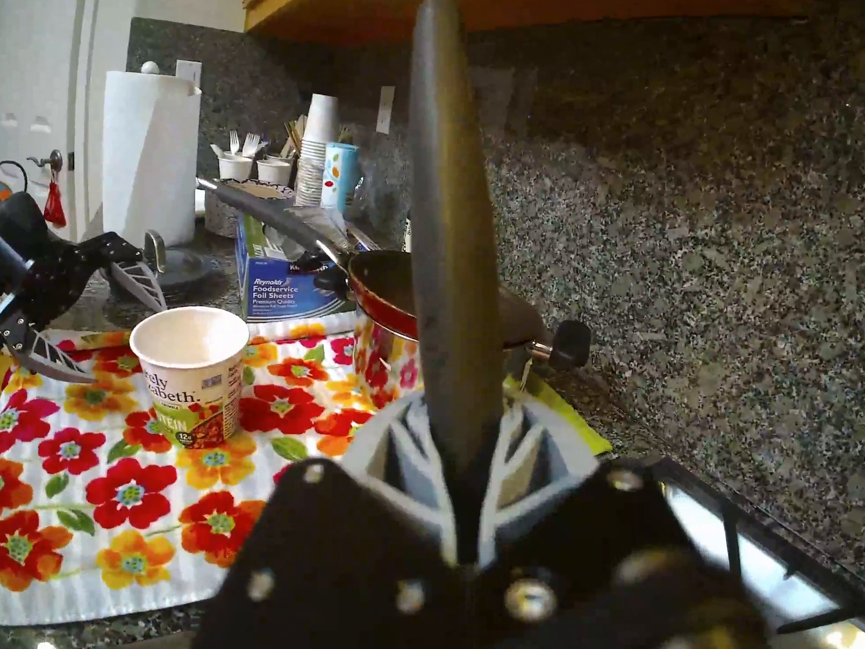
Check whether the paper cup located at (190, 348) measures more than 37 millimeters from side to side. (Y/N) -> Y.
Depth of the floral towel located at (98, 520) from the viewer? -> 242 millimeters.
What's the physical length of the paper cup located at (190, 348)? -> 114 millimeters.
